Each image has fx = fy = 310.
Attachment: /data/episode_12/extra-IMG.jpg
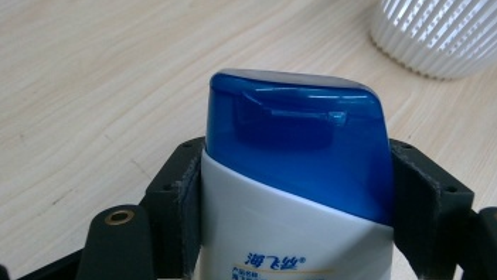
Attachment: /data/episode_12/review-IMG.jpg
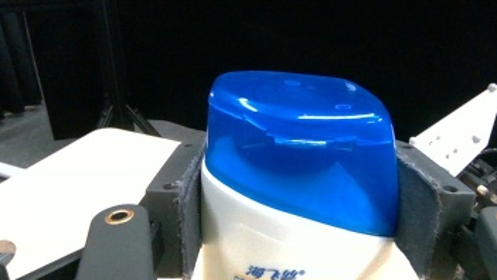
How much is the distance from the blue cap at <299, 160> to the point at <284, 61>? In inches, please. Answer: ~45.5 inches
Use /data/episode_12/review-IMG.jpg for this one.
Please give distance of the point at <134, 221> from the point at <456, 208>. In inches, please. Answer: It's about 2.8 inches.
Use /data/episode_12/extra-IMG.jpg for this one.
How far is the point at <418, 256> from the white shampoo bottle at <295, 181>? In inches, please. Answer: 1.4 inches
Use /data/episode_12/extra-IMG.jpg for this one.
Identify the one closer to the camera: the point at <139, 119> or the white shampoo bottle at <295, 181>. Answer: The white shampoo bottle at <295, 181> is closer.
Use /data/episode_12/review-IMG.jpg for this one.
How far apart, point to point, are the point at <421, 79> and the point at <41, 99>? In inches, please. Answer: 89.0 inches or so.
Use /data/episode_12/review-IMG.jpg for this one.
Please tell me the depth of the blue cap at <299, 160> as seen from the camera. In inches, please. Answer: Looks like 2.8 inches.
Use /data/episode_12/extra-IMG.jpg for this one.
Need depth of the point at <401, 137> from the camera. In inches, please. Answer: Roughly 8.9 inches from the viewpoint.
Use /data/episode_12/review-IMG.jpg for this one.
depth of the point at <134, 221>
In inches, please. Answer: Around 2.6 inches.
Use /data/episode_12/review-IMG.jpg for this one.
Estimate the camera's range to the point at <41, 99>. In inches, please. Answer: About 83.5 inches from the camera.
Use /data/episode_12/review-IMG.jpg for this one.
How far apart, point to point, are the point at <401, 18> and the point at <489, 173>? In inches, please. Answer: ~36.8 inches
